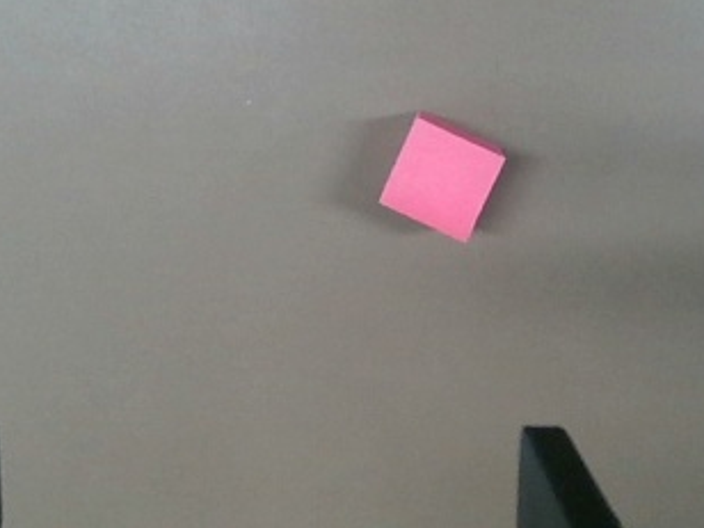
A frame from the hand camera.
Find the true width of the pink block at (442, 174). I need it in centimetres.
6.0
